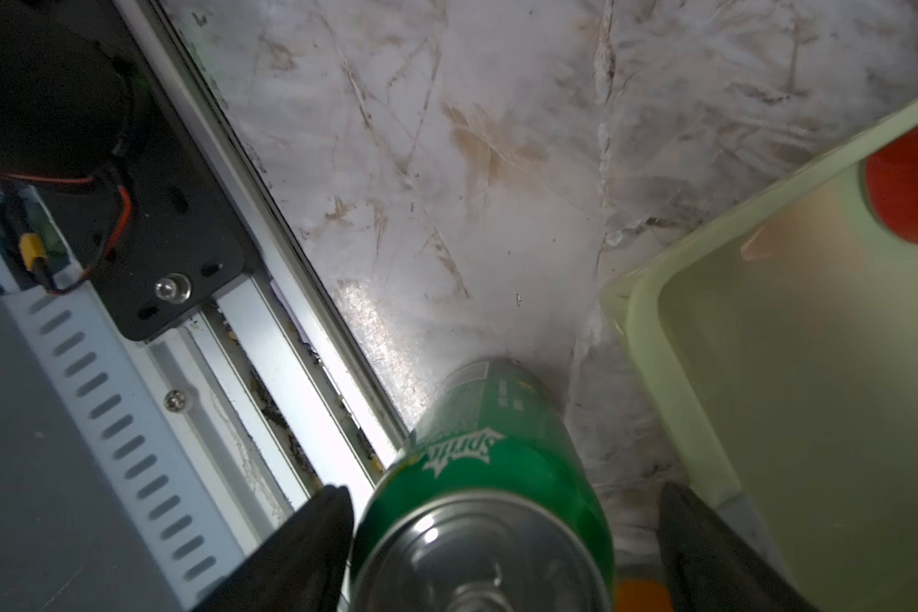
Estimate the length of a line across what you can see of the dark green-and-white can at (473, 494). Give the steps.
True size ≈ 5.1 cm
Opposite edges: (374, 494), (594, 494)
Apparent size = 594 − 374 = 220 px
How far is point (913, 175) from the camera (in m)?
0.167
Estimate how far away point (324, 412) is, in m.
0.193
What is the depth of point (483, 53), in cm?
19.5
